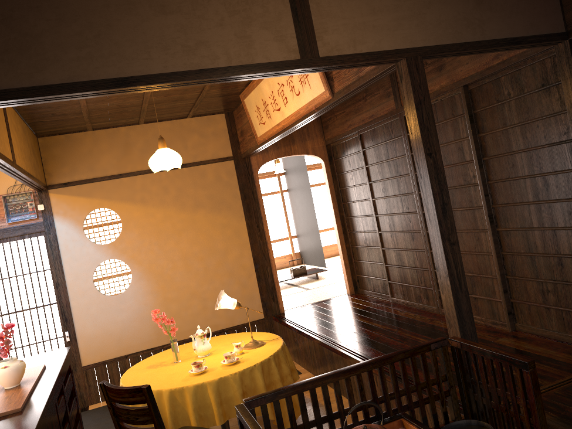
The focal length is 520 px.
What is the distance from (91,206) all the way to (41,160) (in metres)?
0.73

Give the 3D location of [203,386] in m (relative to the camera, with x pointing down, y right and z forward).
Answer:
(1.18, -0.57, 3.60)

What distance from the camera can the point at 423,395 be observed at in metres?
3.31

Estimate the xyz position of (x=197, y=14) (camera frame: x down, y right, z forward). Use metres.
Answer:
(-0.95, -0.42, 2.45)

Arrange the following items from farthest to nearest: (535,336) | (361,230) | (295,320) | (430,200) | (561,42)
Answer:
1. (361,230)
2. (295,320)
3. (535,336)
4. (561,42)
5. (430,200)

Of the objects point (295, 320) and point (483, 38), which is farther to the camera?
point (295, 320)

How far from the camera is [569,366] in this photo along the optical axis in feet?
10.8

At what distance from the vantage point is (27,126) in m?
5.12

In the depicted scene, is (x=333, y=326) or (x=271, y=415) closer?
(x=271, y=415)

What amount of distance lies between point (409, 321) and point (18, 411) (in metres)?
3.45

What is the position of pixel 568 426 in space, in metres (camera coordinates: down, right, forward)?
(1.05, 1.40, 2.60)

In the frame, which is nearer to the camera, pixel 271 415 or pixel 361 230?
pixel 271 415

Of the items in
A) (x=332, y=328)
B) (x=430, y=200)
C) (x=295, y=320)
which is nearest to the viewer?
(x=430, y=200)

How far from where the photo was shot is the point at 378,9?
9.02 feet

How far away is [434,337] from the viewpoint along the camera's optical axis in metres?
4.41

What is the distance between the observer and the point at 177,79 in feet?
7.87

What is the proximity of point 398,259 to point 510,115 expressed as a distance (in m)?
2.28

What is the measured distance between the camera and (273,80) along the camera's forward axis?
15.1ft

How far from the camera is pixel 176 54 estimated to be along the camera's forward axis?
7.91 feet

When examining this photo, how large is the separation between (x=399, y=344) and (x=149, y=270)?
10.1 feet

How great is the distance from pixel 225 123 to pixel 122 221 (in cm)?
171

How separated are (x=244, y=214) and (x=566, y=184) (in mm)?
3836

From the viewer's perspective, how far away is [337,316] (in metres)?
5.84
